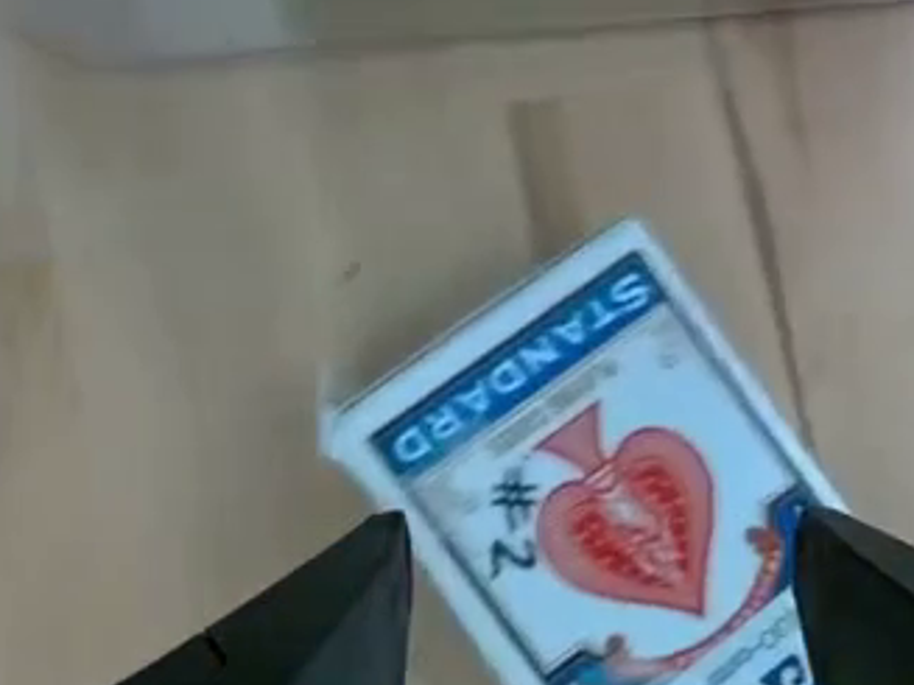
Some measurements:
Prompt: Is the strip of image to the left of the red heart wider than the strip to its right?
Response: yes

Prompt: Nudging the red heart so it sits nearer the image's vertical centre line means moving it which way, left or right?
Response: left

